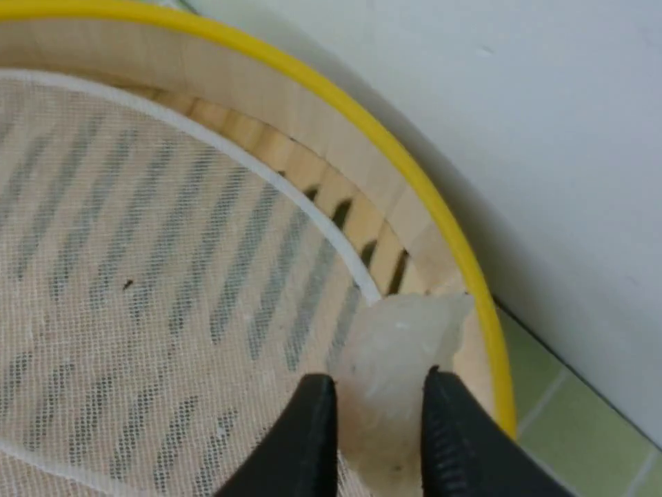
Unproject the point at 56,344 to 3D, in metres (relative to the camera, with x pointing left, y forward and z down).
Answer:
(0.084, 0.196, 0.029)

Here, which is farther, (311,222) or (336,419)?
(311,222)

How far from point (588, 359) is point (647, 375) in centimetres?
2.5

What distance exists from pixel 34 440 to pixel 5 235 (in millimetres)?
65

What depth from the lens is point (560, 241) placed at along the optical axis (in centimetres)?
18.5

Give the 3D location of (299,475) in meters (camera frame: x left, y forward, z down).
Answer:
(0.004, 0.080, 0.029)

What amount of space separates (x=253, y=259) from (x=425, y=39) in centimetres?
8.9

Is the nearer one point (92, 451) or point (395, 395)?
point (395, 395)

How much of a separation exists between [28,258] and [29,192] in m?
0.023

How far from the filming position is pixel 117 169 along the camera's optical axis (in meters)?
0.215

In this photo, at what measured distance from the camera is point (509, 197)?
0.620 ft

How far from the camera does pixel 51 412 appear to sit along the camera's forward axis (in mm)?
189

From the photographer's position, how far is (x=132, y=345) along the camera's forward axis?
198 mm

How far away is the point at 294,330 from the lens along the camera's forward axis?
0.203m

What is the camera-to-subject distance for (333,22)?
198 mm

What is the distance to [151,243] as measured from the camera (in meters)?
0.209

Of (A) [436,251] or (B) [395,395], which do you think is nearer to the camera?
(B) [395,395]

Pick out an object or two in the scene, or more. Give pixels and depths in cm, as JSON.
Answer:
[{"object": "whitish dumpling", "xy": [396, 359], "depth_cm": 11.6}]
